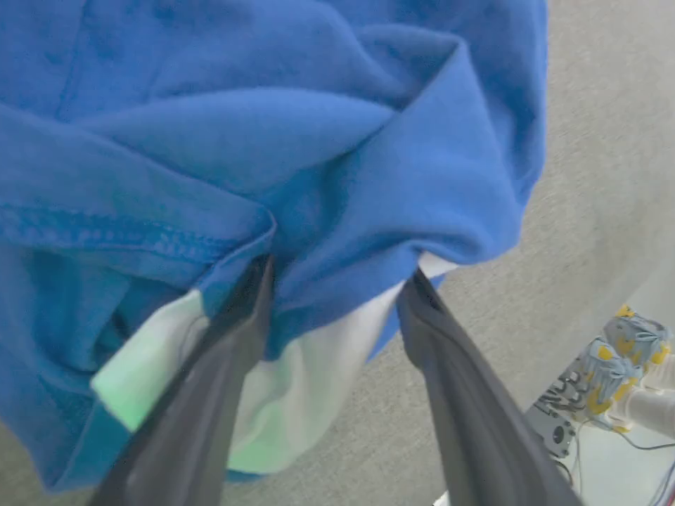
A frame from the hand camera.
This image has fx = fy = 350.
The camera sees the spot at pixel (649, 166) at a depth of 11.2 inches.
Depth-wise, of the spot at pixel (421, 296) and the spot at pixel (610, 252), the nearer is the spot at pixel (421, 296).
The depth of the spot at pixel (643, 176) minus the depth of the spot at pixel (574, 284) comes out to 1.8 inches.
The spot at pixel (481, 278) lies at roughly 7.5 inches from the camera.
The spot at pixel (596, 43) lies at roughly 9.8 inches from the camera.
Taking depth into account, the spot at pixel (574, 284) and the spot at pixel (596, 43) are 7.1 inches apart.
